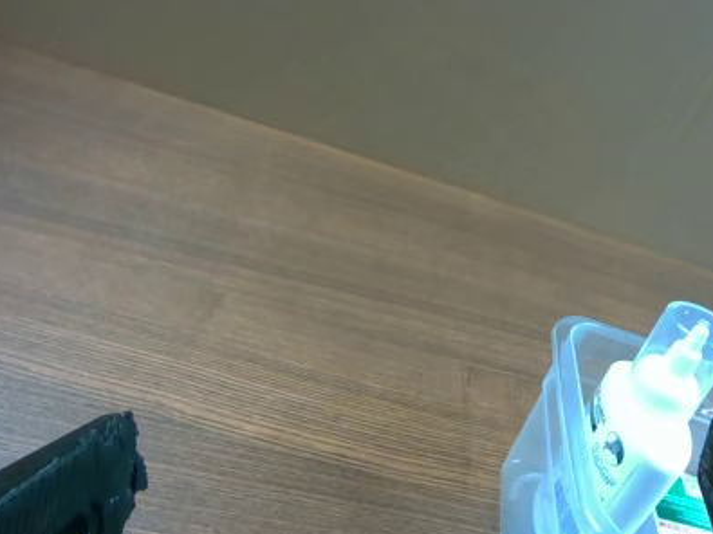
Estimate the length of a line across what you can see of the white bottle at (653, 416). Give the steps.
True span ≈ 3.9 cm
Edge pixels: (596, 392), (691, 432)
Span in pixels = √((691 - 596)² + (432 - 392)²) = 103 px
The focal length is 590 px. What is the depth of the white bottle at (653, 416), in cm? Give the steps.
Distance = focal length · true span / span in pixels = 590 · 3.9 / 103 = 22.3 cm
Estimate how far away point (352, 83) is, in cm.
56.6
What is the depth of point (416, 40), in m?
0.54
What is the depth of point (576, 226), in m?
0.63
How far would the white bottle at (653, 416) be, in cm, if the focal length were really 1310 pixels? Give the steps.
Distance = focal length · true span / span in pixels = 1310 · 3.9 / 103 = 49.6 cm
